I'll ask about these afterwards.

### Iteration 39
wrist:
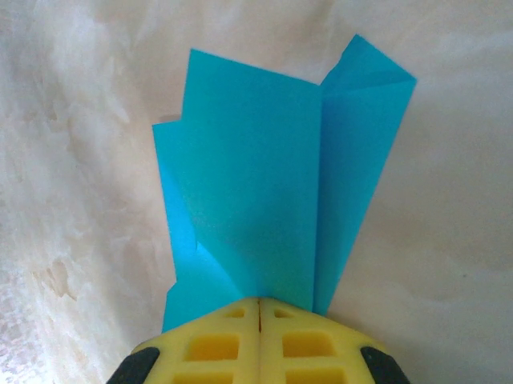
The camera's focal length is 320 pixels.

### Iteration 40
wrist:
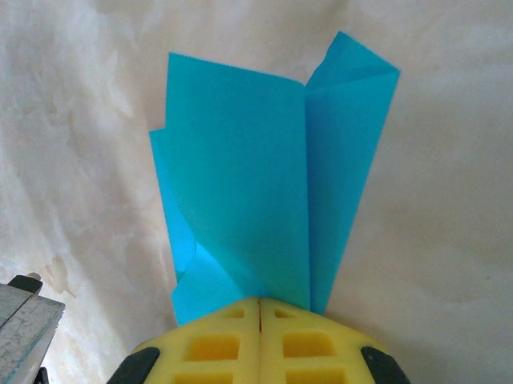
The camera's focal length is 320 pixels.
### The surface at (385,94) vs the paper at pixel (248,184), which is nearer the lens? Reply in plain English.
That would be the surface at (385,94).

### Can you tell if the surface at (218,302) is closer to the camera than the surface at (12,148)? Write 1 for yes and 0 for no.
1

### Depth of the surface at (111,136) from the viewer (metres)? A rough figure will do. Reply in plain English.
About 0.13 m from the camera.

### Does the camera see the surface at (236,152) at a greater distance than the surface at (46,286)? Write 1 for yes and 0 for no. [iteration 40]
0

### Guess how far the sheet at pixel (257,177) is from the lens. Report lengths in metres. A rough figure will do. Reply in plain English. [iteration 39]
The depth is 0.08 m.

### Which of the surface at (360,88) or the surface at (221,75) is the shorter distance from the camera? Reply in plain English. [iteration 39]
The closer one is the surface at (360,88).

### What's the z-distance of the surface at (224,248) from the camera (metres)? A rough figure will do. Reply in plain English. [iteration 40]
Roughly 0.10 m from the viewpoint.

